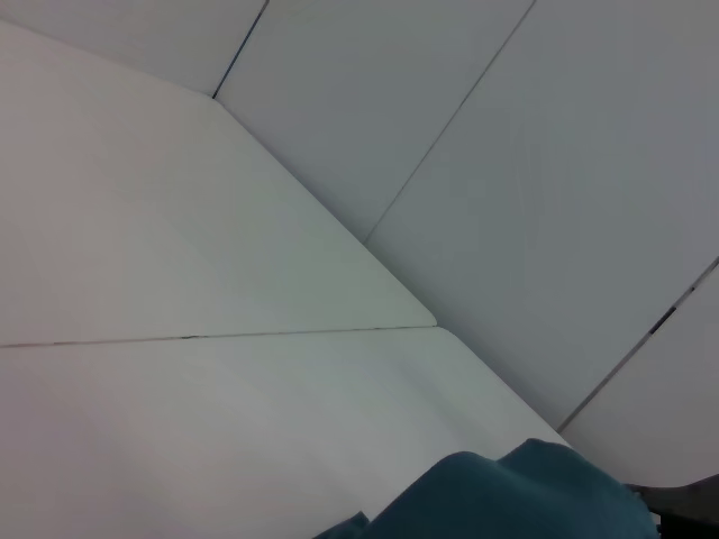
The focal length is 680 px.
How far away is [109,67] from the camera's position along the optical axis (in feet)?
3.244

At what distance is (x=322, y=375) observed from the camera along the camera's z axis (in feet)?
2.030

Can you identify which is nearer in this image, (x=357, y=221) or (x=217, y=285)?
(x=217, y=285)

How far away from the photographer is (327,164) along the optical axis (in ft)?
3.566

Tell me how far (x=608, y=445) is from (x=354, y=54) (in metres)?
0.668

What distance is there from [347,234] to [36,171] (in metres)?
0.490

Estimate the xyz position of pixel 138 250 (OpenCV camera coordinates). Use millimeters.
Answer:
(-189, -21, 610)

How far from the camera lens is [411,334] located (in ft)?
2.749

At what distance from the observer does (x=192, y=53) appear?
3.643ft

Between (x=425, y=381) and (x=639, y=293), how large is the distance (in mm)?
302

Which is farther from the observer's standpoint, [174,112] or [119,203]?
[174,112]

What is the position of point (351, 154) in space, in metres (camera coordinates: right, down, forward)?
(-0.001, -0.187, 1.064)

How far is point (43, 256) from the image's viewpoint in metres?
0.517

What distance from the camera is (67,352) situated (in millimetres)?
447

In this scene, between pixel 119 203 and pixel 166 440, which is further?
pixel 119 203

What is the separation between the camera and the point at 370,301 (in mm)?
845

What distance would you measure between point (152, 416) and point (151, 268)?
0.612ft
